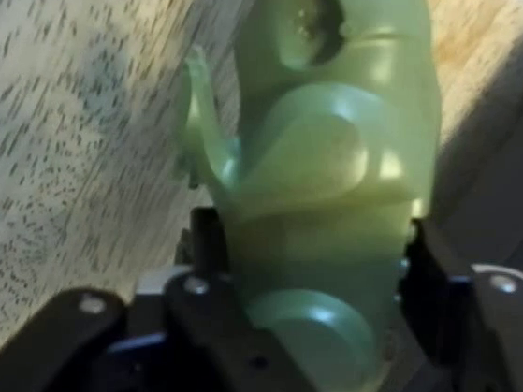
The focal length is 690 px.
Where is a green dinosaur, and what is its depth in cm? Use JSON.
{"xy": [316, 181], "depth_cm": 13.1}
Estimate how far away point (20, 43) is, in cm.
16.5
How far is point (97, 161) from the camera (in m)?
0.197
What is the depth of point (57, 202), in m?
0.198
